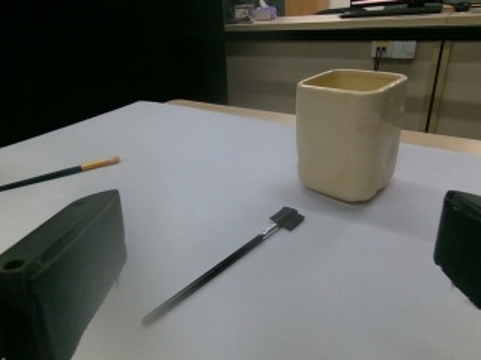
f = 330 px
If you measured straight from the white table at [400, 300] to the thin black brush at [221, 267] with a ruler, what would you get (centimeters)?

Approx. 12.8 cm.

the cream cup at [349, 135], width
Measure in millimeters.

Approx. 96 mm.

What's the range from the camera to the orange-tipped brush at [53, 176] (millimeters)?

Approx. 421 mm.

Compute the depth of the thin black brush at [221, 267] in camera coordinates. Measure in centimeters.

Approx. 25.4 cm.

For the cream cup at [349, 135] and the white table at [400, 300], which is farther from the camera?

The cream cup.

